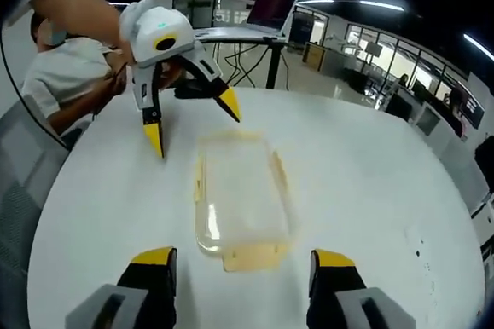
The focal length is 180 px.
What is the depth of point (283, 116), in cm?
36.5
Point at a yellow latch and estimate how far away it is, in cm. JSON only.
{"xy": [254, 256], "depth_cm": 15.9}
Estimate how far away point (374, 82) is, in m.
3.402
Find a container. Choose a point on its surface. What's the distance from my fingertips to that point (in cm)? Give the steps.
Where the fingertips would meet: at (254, 237), depth: about 12.8 cm
Container: at (239, 199), depth: about 20.7 cm
Forward = object depth - fingertip depth = 20.7 - 12.8 = 7.9 cm
Right of the fingertips: about -1.2 cm
Down from the fingertips: about -1.3 cm
Total distance = sqrt(forward^2 + right^2 + down^2) = sqrt(7.9^2 + (-1.2)^2 + (-1.3)^2) = 8.1 cm
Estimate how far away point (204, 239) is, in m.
0.168
